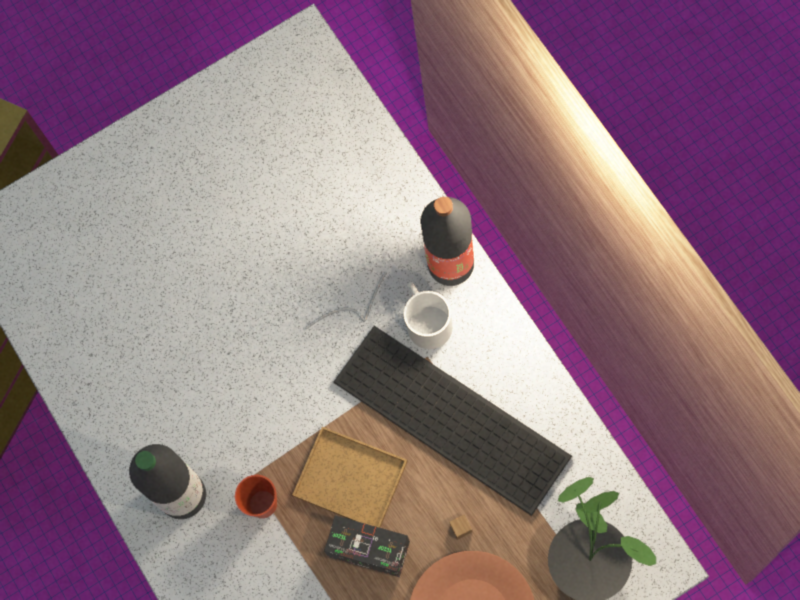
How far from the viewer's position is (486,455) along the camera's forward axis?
2.93 meters

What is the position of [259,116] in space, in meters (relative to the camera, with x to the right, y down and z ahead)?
(-0.272, -0.355, 3.182)

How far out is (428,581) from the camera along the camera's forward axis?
2.87m

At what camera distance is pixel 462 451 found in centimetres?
294.3

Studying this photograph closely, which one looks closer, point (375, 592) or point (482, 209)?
point (375, 592)

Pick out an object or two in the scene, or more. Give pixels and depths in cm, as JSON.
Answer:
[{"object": "cup", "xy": [256, 496], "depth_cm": 295.5}]

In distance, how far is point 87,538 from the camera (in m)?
3.91

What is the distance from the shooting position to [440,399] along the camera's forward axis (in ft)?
9.75

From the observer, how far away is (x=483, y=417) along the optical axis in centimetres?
295.5

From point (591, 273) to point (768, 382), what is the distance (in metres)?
0.78

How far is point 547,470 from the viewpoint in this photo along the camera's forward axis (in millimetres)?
2918

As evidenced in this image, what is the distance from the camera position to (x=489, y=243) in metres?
4.06

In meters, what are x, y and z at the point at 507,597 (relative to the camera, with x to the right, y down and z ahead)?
(0.187, 0.518, 2.868)

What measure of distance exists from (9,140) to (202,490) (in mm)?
890

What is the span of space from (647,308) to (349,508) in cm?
69.3

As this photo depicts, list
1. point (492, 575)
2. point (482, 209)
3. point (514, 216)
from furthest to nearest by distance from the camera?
point (482, 209), point (514, 216), point (492, 575)

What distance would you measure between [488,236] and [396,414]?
117.6cm

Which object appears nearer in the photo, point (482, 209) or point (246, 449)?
point (246, 449)
